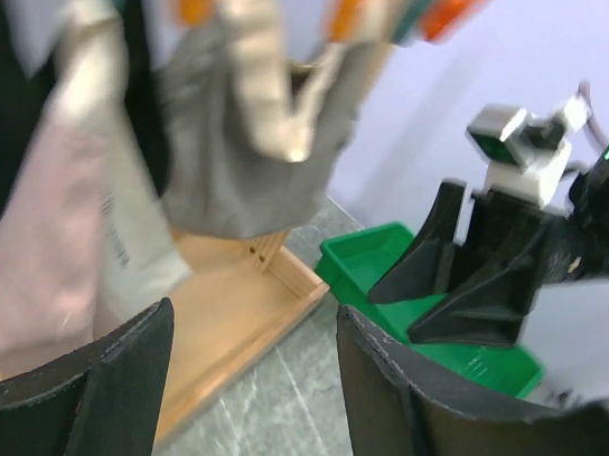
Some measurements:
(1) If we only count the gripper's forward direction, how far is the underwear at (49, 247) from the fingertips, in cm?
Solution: 8.2 cm.
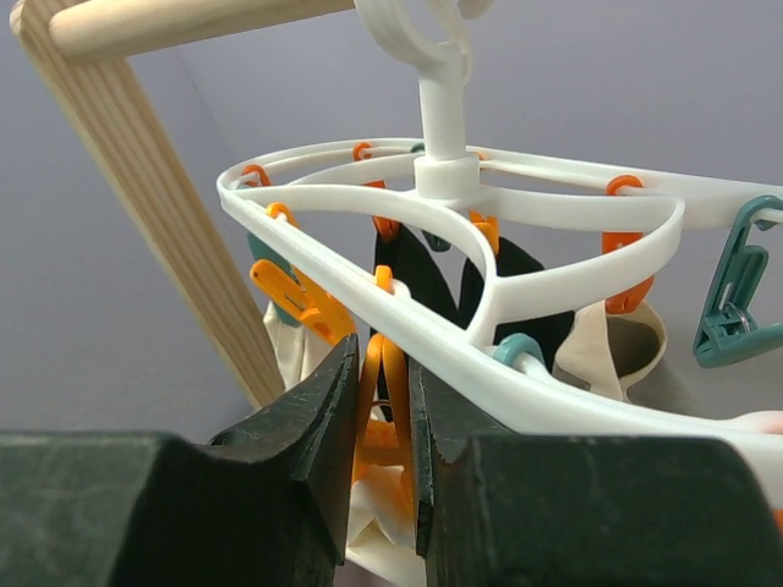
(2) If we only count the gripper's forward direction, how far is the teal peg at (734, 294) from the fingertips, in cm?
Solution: 4.0 cm.
